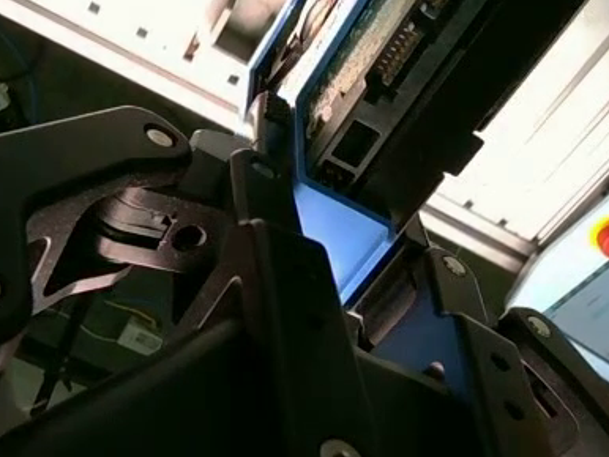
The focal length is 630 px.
From the spot at (590, 326), how far is the spot at (205, 317)? Report lengths in mm. -> Approximately 597 millimeters
Give me the direct distance from the spot at (576, 21) to the spot at (597, 442). Report lengths in mm. -> Approximately 448 millimeters
Depth estimate for the spot at (393, 375), please. Report lengths in mm. -> Approximately 93 millimeters
Say the depth of the spot at (576, 21). Report lengths in mm. -> Approximately 478 millimeters
